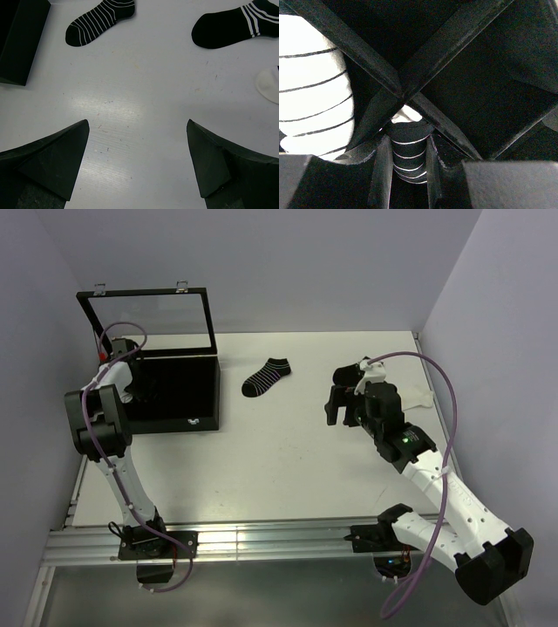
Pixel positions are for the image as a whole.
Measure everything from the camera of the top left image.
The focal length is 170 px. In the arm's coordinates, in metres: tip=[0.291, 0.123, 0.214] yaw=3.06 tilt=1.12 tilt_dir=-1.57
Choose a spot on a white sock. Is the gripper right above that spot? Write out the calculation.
White sock: at (270, 85)
Going straight down, the gripper lands at: (159, 136)
Offset right in the image: about 0.217 m
Offset up in the image: about 0.095 m
Image right, in the arm's axes = (cos(yaw), sin(yaw)) = (cos(3.06), sin(3.06)) = (-0.997, 0.082)
Image up, in the arm's axes = (-sin(yaw), cos(yaw)) = (-0.082, -0.997)
Move = offset right * image right + offset up * image up = 0.217 * (-0.997, 0.082) + 0.095 * (-0.082, -0.997) = (-0.224, -0.077) m
Goal = tip + move = (0.291, 0.123) + (-0.224, -0.077) = (0.067, 0.046) m
Length of the move = sqrt((-0.224)^2 + (-0.077)^2) = 0.237 m
Lined up (within 0.02 m)? 0.237 >= 0.02, so no
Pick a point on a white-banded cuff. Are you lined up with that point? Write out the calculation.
White-banded cuff: at (263, 15)
Going straight down, the gripper lands at: (159, 136)
Offset right in the image: about 0.225 m
Offset up in the image: about 0.246 m
Image right, in the arm's axes = (cos(yaw), sin(yaw)) = (cos(3.06), sin(3.06)) = (-0.997, 0.082)
Image up, in the arm's axes = (-sin(yaw), cos(yaw)) = (-0.082, -0.997)
Move = offset right * image right + offset up * image up = 0.225 * (-0.997, 0.082) + 0.246 * (-0.082, -0.997) = (-0.244, -0.227) m
Goal = tip + move = (0.291, 0.123) + (-0.244, -0.227) = (0.047, -0.104) m
Length of the move = sqrt((-0.244)^2 + (-0.227)^2) = 0.333 m
Lined up (within 0.02 m)? 0.333 >= 0.02, so no
